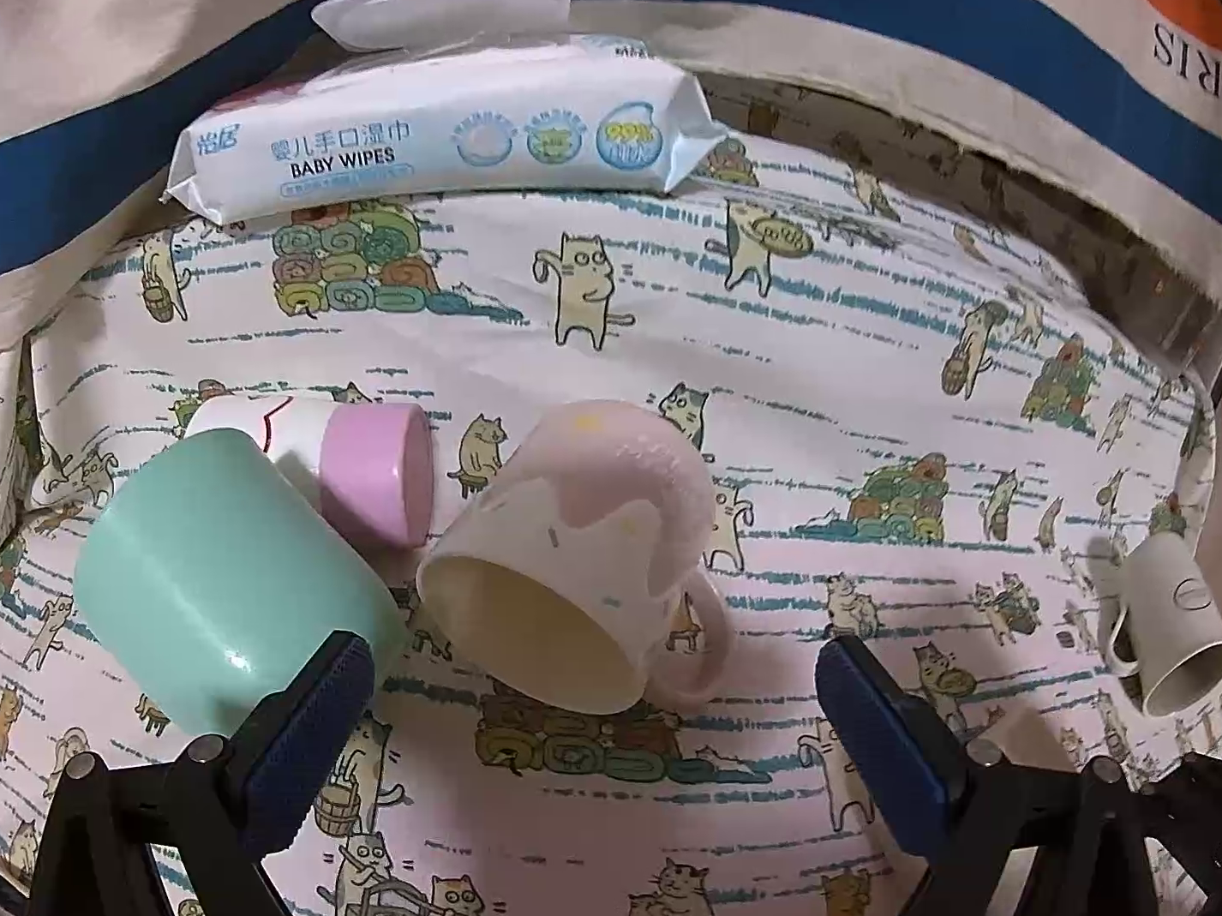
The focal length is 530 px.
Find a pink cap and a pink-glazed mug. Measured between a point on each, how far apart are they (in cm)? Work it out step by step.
Pink cap: pixel (372, 476), depth: about 19.4 cm
Pink-glazed mug: pixel (584, 571), depth: about 14.0 cm
Offset in the image plane: about 8.7 cm
Depth offset = 19.4 - 14.0 = 5.4 cm
Total distance = sqrt(offset in the image plane^2 + depth offset^2) = sqrt(8.7^2 + 5.4^2) = 10.2 cm
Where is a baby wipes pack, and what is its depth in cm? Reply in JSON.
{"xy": [440, 142], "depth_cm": 14.6}
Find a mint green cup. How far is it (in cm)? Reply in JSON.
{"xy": [225, 589], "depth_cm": 11.3}
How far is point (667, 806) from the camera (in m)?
0.162
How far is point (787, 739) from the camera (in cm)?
18.3
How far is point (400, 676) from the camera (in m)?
0.188
